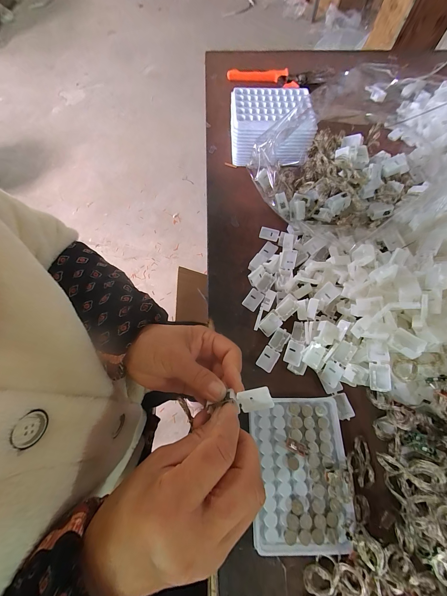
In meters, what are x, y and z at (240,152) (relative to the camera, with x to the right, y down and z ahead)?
(0.028, -0.244, 0.390)

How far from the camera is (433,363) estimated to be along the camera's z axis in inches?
8.93

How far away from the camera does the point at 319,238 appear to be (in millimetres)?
327

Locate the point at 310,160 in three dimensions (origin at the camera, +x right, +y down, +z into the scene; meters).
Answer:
(0.131, -0.207, 0.351)

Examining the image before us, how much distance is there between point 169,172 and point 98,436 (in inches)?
60.44

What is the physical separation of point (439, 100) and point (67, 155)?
1822mm

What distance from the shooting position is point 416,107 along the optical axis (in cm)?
44.7

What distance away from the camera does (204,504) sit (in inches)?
5.37

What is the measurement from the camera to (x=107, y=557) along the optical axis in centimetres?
13.4

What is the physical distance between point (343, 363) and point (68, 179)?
1.751 metres

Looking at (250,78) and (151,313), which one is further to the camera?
(250,78)

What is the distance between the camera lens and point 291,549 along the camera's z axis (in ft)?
0.696

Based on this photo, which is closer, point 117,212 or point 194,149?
point 117,212

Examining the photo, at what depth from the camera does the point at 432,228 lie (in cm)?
29.2

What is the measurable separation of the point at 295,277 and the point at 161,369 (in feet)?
0.634

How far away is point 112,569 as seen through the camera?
13.4cm

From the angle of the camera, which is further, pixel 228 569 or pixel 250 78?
pixel 250 78

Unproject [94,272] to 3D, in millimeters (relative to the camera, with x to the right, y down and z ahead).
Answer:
(-155, -30, 280)

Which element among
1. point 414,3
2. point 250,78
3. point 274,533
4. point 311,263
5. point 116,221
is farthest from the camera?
point 116,221

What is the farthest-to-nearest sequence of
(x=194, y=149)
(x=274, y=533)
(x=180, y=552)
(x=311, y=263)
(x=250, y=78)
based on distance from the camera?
1. (x=194, y=149)
2. (x=250, y=78)
3. (x=311, y=263)
4. (x=274, y=533)
5. (x=180, y=552)

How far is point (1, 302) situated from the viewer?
16.3cm

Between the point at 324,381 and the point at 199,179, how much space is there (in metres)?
1.345

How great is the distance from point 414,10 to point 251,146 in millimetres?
1086
